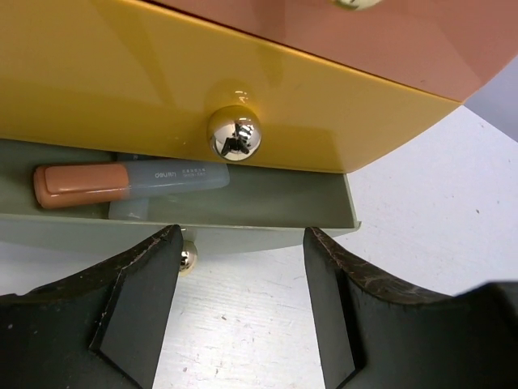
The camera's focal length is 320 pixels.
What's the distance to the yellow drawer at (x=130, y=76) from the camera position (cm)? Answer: 9.5 cm
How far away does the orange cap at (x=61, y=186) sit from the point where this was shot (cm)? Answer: 16.0 cm
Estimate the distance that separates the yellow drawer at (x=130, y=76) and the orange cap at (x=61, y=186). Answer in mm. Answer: 94 mm
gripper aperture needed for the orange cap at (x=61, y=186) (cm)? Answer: 2.1 cm
